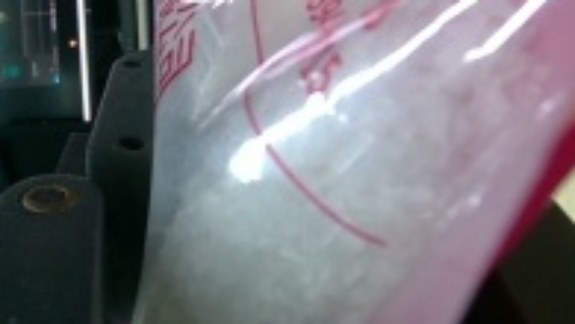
1. Judging from the image, how far is pixel x=216, y=313 from pixel x=42, y=136, in inches? Round it. Just the number.
71
2. Relative to the camera, is pixel x=42, y=136 nearer than pixel x=464, y=181? Yes or no?
No
3. Give the depth of pixel x=172, y=322 relative to the camera. (in inches) Round it. Just the number.
3
4. How far from pixel x=134, y=22 is pixel x=532, y=272, in inches? Round it. Just the number.
59
5. From where this photo was taken, how far away is pixel x=532, y=272, in inches? Round it. Just the number.
3
6. Measure how far pixel x=7, y=275 and pixel x=464, y=181 are from each other. (in inches) Round it. Just the number.
2
